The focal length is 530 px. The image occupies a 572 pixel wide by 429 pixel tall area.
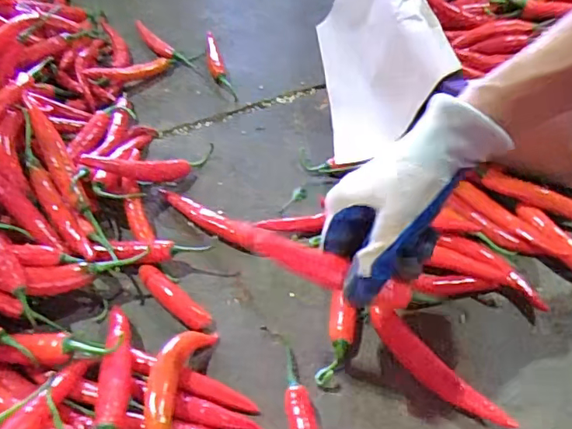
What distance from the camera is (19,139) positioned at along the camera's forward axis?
49.3cm

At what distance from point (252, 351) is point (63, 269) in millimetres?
175

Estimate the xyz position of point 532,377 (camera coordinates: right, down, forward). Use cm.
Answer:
(20.5, 13.6, 43.9)

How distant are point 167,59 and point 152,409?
457mm

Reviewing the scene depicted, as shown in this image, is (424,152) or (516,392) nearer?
(424,152)

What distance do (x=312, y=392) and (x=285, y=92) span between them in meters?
0.383

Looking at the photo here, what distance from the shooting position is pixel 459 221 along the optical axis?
1.665 ft

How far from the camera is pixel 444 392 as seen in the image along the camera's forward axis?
1.391 feet

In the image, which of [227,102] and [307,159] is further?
[227,102]

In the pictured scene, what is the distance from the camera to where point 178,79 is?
2.216 feet

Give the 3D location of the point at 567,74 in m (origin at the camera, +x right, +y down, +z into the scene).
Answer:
(0.177, -0.088, 0.332)

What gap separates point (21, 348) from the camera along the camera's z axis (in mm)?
408

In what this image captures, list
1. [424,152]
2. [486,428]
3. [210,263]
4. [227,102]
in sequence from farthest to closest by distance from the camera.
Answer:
[227,102], [210,263], [486,428], [424,152]

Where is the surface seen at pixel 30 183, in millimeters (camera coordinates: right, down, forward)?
(-235, -28, 488)

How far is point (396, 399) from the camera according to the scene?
427 mm

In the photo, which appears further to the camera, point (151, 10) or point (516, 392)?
point (151, 10)

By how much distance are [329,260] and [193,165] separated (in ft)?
0.862

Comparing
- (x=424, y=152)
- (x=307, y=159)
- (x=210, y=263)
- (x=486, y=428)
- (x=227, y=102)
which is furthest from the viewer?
(x=227, y=102)

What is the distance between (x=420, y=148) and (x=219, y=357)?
242 mm

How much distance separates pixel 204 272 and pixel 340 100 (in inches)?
10.53

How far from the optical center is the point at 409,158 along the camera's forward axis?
0.339 m

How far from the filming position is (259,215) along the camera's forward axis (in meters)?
0.548

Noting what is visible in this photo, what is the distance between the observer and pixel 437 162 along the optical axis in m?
0.332
